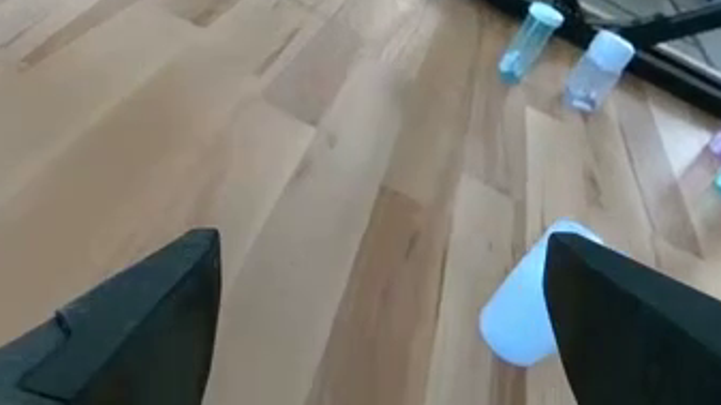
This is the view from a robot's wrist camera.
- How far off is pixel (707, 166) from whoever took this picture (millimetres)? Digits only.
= 604
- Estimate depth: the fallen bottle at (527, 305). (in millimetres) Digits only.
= 299
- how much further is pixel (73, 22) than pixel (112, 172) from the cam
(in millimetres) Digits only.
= 69
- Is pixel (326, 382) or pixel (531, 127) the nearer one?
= pixel (326, 382)
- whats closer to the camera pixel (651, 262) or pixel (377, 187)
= pixel (377, 187)
